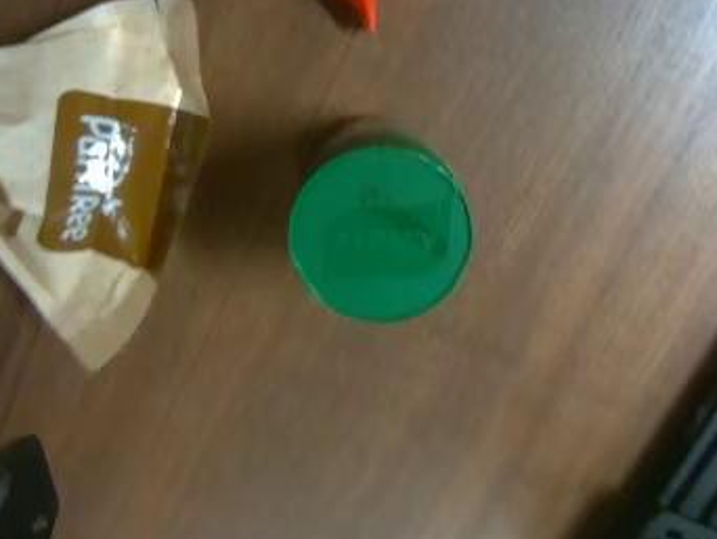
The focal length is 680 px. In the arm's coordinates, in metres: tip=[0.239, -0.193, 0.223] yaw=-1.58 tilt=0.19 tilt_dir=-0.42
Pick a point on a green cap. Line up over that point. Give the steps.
Green cap: pixel (380, 223)
Going straight down, the gripper lands at: (383, 213)
Error right in the picture ≈ -0.001 m
Error up in the picture ≈ -0.004 m
Picture right, in the arm's axes = (cos(yaw), sin(yaw)) = (cos(-1.58), sin(-1.58)) = (-0.009, -1.000)
Picture up, in the arm's axes = (-sin(yaw), cos(yaw)) = (1.000, -0.009)
Move = error right × picture right + error up × picture up = -0.001 × (-0.009, -1.000) + (-0.004) × (1.000, -0.009) = (-0.004, 0.001) m
Goal = tip + move = (0.239, -0.193) + (-0.004, 0.001) = (0.235, -0.192) m
Length of the move = √((-0.004)² + 0.001²) = 0.004 m
Lined up before the move (within 0.02 m)? 0.004 < 0.02, so yes
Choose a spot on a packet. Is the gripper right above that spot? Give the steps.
Packet: pixel (26, 143)
Going straight down, the gripper lands at: (383, 213)
Error right in the picture ≈ -0.130 m
Error up in the picture ≈ 0.022 m
Picture right, in the arm's axes = (cos(yaw), sin(yaw)) = (cos(-1.58), sin(-1.58)) = (-0.009, -1.000)
Picture up, in the arm's axes = (-sin(yaw), cos(yaw)) = (1.000, -0.009)
Move = error right × picture right + error up × picture up = -0.130 × (-0.009, -1.000) + 0.022 × (1.000, -0.009) = (0.023, 0.130) m
Goal = tip + move = (0.239, -0.193) + (0.023, 0.130) = (0.262, -0.063) m
Length of the move = √(0.023² + 0.130²) = 0.132 m
Lined up (within 0.02 m)? 0.132 ≥ 0.02, so no
